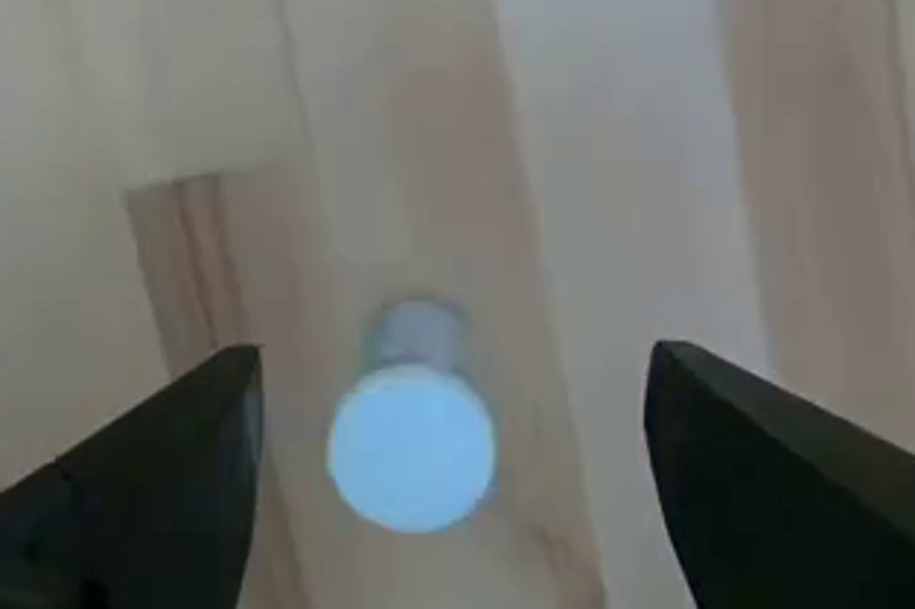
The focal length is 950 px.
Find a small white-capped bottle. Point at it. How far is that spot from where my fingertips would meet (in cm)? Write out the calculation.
Where the fingertips would meet: at (463, 381), depth: about 10.9 cm
Small white-capped bottle: at (415, 450), depth: about 15.1 cm
Forward = object depth - fingertip depth = 15.1 - 10.9 = 4.2 cm
Right of the fingertips: about -0.4 cm
Down from the fingertips: about 1.8 cm
Straight-line distance = sqrt(forward^2 + right^2 + down^2) = sqrt(4.2^2 + (-0.4)^2 + 1.8^2) = 4.6 cm
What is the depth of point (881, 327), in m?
0.202
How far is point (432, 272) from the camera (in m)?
0.207
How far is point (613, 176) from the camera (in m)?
0.200
